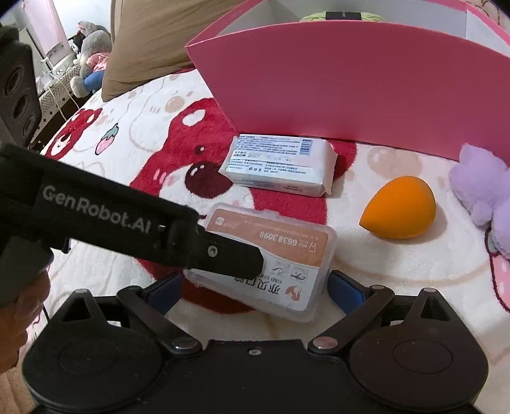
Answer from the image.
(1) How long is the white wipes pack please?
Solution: I make the white wipes pack about 86 mm.
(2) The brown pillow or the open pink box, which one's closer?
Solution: I'd say the open pink box.
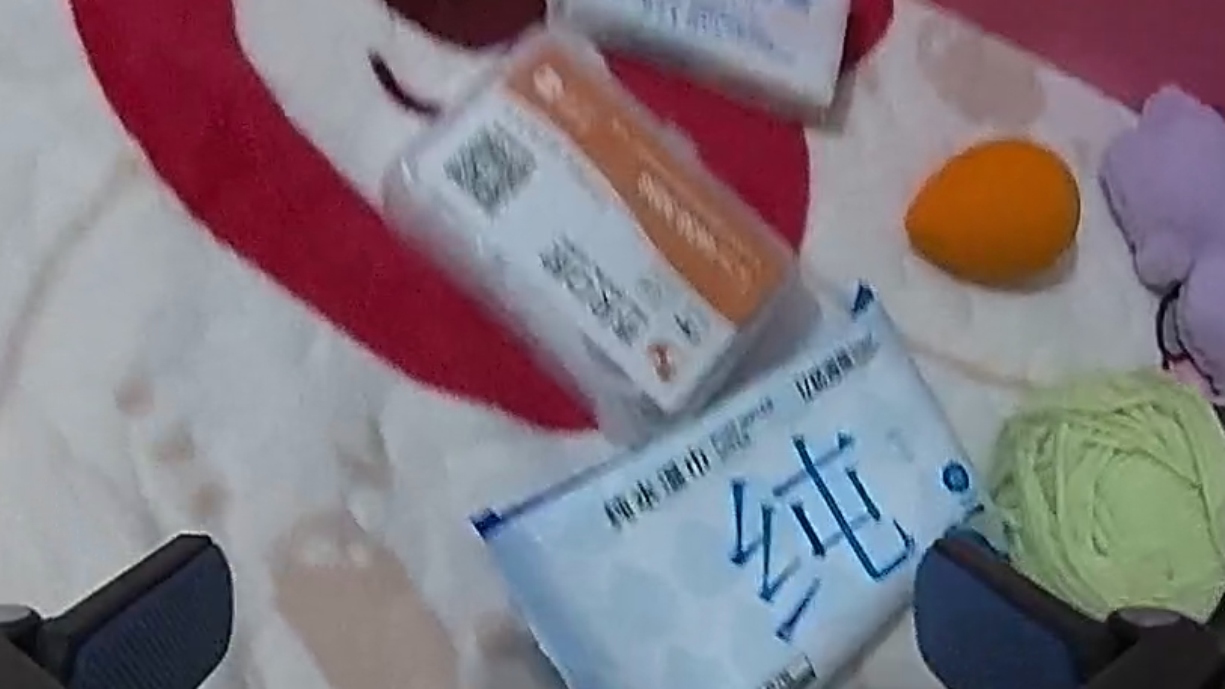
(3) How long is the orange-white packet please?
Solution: I make the orange-white packet about 88 mm.
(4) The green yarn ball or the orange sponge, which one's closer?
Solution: I'd say the green yarn ball.
